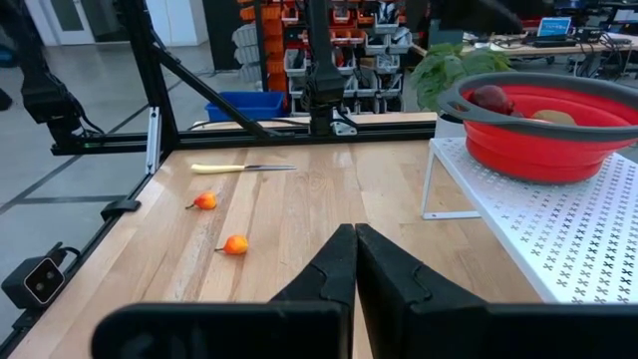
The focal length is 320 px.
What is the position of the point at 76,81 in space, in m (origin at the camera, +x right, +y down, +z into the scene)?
(-3.112, -1.273, 4.059)

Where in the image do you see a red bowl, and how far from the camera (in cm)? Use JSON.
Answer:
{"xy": [543, 124], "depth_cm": 28.9}

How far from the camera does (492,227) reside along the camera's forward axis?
304mm

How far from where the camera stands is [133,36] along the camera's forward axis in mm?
626

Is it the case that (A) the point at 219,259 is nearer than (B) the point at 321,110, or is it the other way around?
(A) the point at 219,259

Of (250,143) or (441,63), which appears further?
(250,143)

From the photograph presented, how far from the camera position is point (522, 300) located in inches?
15.09

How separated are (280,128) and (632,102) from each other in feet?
2.099

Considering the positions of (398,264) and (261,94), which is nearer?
(398,264)

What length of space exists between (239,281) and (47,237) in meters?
1.859

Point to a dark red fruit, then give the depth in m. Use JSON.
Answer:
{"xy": [490, 98], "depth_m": 0.382}

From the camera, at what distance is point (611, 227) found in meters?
0.286

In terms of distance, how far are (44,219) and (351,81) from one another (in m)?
2.091

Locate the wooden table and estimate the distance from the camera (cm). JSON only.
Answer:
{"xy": [299, 214], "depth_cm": 53.9}

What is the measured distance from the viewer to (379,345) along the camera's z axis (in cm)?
7.6

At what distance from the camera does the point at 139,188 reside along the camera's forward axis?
61.7 centimetres

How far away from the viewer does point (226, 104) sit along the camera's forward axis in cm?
71.8

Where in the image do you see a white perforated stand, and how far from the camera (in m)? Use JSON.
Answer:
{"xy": [559, 238], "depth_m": 0.276}

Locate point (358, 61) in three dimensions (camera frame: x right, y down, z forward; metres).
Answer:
(0.276, -0.857, 2.298)

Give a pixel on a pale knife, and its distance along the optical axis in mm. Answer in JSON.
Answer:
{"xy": [243, 167], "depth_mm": 677}

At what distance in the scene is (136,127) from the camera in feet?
9.454

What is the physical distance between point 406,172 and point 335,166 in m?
0.145
